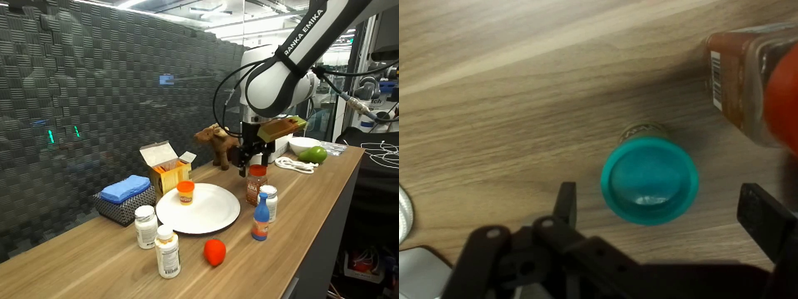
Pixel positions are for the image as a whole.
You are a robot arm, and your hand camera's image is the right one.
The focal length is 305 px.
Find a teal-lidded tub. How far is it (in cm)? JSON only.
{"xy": [649, 180], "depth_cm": 16.1}
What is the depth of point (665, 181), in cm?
16.0
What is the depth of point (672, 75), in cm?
18.9
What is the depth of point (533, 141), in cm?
21.4
